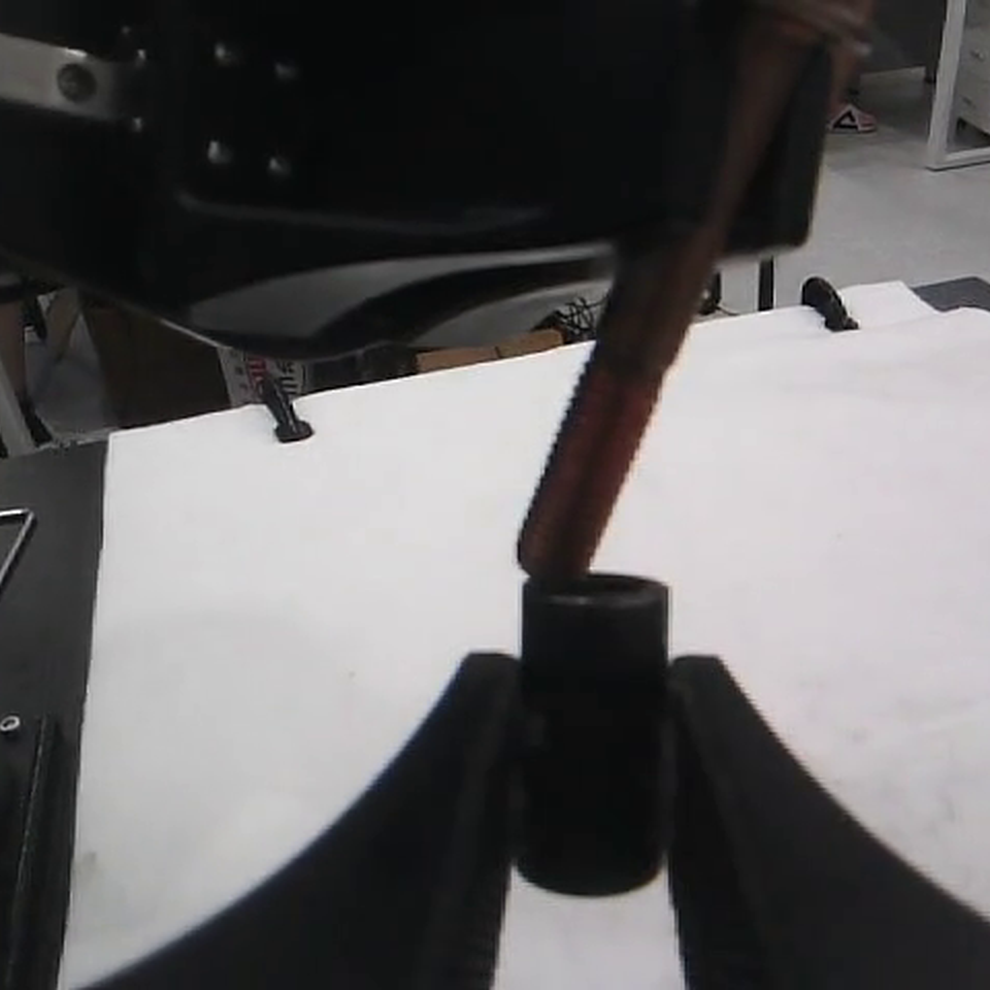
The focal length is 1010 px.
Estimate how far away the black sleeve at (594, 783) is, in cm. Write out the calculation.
Real size ≈ 3.3 cm
Endpoints: (593, 896), (596, 574)
Size in the image = √((596 - 593)² + (896 - 574)²) = 322 px
Distance from the camera = focal length · real size / size in the image = 1010 · 3.3 / 322 = 10.4 cm
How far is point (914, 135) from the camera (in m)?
3.712
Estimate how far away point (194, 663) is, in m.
0.478
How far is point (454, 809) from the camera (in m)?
0.082
